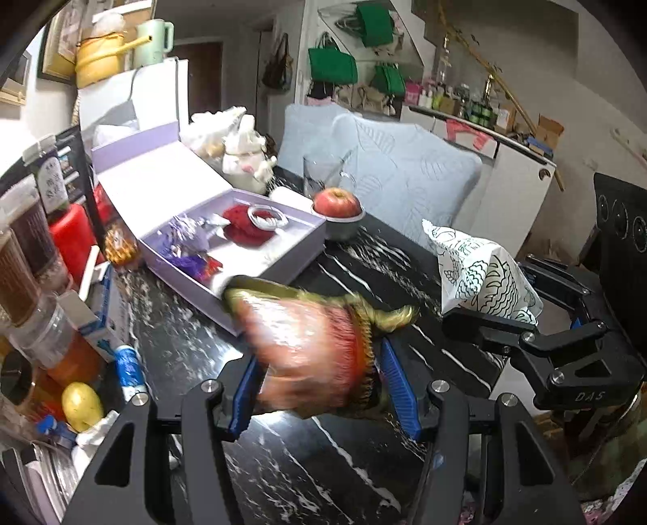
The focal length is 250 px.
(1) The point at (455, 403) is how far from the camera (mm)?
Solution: 64
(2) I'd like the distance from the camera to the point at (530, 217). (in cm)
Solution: 111.8
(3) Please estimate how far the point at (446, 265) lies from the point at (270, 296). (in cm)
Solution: 9.4
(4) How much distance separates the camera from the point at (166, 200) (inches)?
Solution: 14.5
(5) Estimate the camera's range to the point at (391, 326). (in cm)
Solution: 10.2
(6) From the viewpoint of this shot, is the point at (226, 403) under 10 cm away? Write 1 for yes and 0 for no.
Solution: 1
